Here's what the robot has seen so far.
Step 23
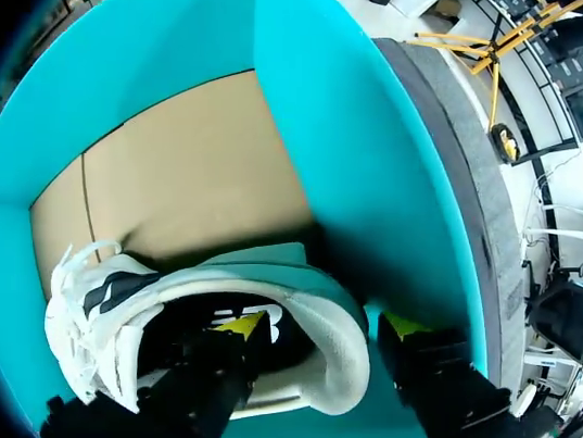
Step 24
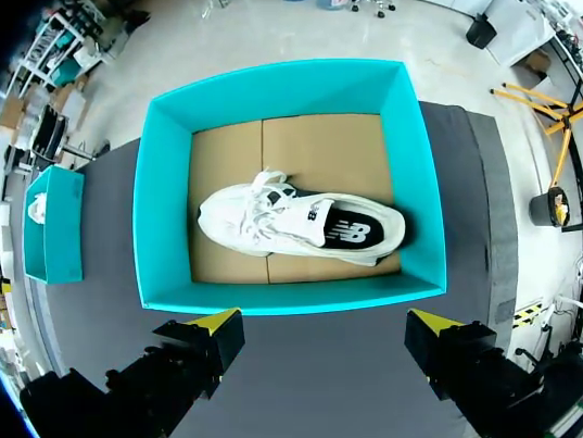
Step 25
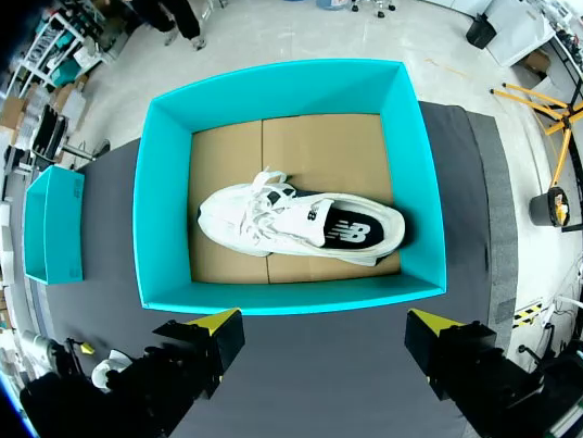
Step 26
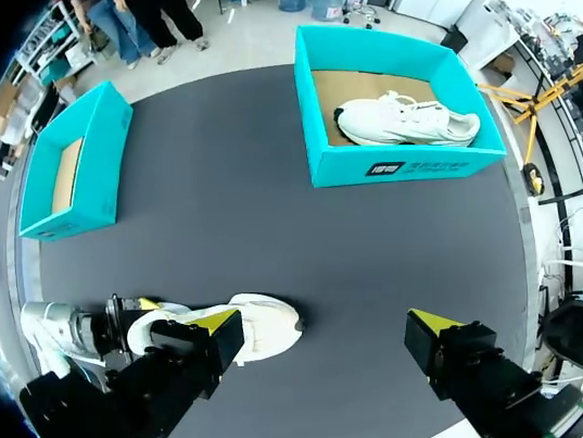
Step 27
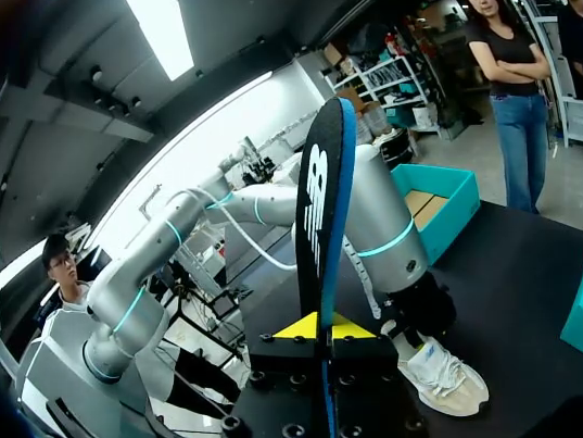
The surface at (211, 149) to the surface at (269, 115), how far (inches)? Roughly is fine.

55

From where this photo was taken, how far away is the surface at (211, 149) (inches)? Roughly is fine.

172

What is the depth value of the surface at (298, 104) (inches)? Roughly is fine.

178

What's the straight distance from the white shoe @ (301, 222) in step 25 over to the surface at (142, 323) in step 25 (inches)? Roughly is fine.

17

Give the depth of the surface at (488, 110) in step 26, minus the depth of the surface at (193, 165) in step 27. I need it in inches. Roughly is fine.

-159

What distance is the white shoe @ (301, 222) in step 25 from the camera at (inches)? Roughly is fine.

10

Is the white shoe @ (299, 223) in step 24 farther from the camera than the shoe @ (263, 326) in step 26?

no

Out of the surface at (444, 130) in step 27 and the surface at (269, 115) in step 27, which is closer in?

surface at (444, 130) in step 27

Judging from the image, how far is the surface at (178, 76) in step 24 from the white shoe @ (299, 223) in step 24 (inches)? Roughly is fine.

72

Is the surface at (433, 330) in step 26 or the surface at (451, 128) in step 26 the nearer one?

surface at (433, 330) in step 26

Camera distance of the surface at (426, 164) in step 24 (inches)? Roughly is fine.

8

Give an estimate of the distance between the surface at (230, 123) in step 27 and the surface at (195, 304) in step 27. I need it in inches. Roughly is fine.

138

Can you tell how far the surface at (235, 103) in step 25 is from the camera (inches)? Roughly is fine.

13

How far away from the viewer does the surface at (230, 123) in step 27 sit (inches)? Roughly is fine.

171

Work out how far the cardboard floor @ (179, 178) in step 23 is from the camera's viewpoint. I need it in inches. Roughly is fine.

7

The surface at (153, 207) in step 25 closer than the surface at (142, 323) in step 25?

yes

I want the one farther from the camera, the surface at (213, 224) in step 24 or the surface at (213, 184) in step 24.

surface at (213, 184) in step 24

